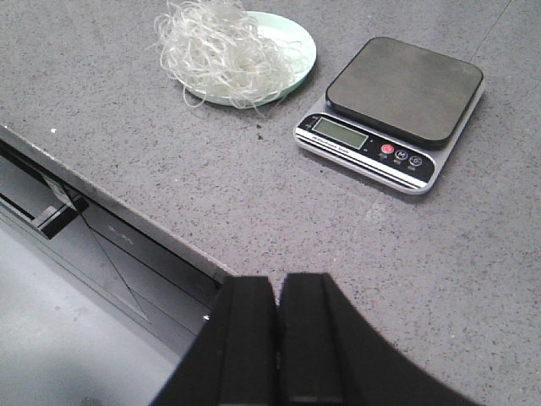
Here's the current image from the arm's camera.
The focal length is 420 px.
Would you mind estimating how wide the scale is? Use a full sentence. Width-wise, the scale comes in at 142 mm.
